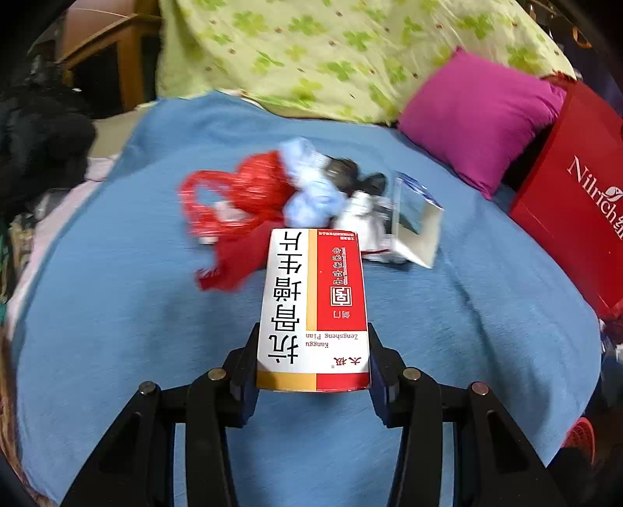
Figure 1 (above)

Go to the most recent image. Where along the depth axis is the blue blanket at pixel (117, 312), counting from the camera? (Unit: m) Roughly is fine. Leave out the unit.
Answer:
0.16
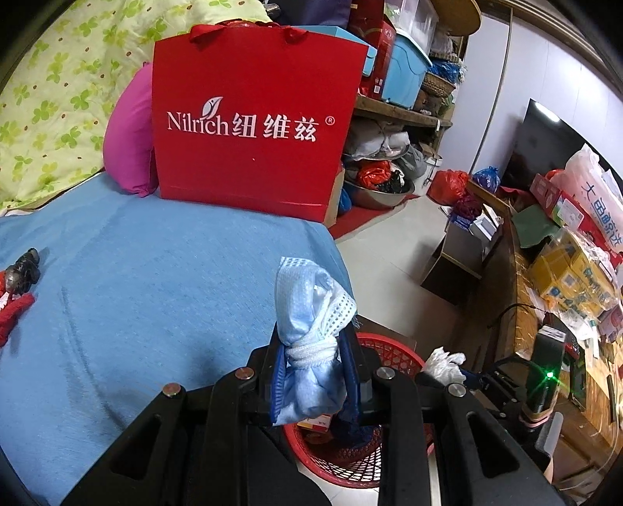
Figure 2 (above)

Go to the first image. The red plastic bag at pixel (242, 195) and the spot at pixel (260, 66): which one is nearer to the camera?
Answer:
red plastic bag at pixel (242, 195)
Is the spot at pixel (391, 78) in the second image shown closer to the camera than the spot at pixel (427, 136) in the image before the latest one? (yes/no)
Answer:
no
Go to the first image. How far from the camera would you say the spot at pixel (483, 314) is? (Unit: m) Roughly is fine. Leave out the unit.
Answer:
0.19
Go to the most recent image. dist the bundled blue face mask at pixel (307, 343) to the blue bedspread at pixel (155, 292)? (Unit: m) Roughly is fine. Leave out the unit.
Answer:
0.27
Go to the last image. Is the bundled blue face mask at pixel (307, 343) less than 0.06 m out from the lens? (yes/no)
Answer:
no
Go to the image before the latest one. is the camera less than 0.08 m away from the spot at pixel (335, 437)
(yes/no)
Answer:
no
